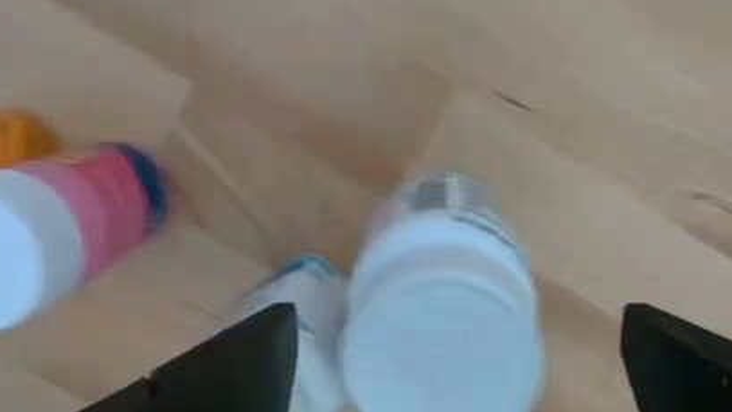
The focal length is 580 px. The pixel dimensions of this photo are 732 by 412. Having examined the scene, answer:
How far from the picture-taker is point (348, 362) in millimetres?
126

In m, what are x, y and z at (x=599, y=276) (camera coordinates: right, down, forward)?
(0.087, 0.026, 0.211)

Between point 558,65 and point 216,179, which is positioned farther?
point 216,179

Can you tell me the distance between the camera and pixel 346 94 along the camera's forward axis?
8.13 inches

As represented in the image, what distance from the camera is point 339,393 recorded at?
0.168m

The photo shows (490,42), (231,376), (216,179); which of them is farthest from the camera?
(216,179)

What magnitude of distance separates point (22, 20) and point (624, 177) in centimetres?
21.8

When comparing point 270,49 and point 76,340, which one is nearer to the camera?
point 270,49

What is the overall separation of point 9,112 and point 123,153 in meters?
0.048

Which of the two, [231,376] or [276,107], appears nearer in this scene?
[231,376]

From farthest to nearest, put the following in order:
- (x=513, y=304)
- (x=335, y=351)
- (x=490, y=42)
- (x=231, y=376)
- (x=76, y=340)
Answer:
(x=76, y=340), (x=490, y=42), (x=335, y=351), (x=513, y=304), (x=231, y=376)

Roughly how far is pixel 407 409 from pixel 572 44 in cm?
13.4

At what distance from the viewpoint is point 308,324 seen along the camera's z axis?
0.559 feet

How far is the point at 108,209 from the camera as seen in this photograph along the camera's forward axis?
17.7 cm

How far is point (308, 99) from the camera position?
0.208 m

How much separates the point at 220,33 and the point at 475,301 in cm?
13.7

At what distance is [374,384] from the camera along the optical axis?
12.6cm

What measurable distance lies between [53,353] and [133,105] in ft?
0.359

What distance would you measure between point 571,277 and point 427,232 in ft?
0.337

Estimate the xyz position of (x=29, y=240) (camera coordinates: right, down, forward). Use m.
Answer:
(-0.080, 0.008, 0.146)

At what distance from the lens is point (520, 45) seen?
0.643 feet

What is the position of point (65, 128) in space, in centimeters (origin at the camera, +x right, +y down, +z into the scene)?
(-10.8, -2.8, 22.1)

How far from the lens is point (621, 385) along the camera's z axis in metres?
0.220
